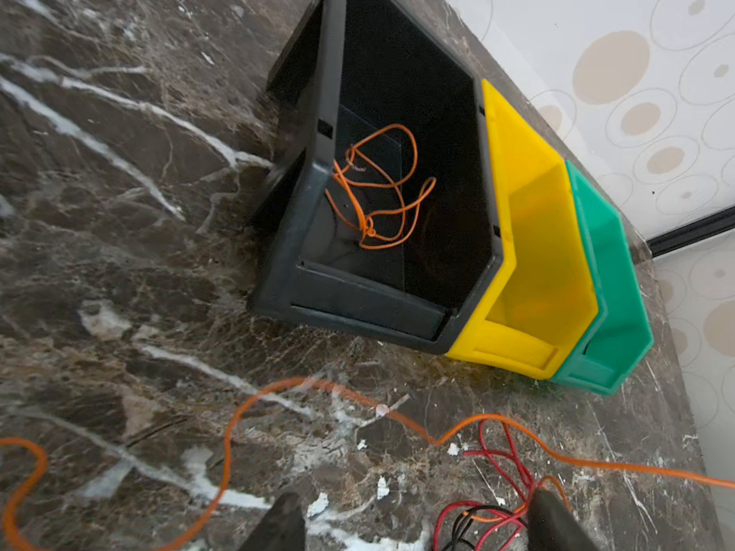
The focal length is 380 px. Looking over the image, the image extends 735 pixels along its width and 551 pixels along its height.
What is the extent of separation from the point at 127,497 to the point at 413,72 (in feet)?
0.861

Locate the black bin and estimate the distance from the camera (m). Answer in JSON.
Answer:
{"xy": [310, 195], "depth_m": 0.154}

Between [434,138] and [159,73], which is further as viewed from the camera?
[434,138]

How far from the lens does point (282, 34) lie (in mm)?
280

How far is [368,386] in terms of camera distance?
0.732 feet

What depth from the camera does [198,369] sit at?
0.176 meters

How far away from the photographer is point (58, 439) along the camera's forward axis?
0.144m

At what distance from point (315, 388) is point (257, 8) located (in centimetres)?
23.6

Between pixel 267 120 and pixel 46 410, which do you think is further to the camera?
pixel 267 120

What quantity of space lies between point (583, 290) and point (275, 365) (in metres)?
0.229

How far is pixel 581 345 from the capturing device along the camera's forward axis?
277mm

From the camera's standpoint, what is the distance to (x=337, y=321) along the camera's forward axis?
0.612 feet

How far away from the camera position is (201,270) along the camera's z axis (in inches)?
7.55

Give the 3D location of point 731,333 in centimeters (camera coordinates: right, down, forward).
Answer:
(68.9, 10.2, 63.3)

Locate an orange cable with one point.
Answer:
(228, 448)

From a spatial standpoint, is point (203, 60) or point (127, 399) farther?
point (203, 60)

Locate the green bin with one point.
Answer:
[611,288]

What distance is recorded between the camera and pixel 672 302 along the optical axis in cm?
73.6

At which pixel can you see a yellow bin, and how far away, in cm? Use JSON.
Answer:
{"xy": [534, 241], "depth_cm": 32.6}

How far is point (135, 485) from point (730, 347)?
0.904 metres

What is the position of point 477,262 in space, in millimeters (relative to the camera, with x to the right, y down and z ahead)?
(64, -6, 212)
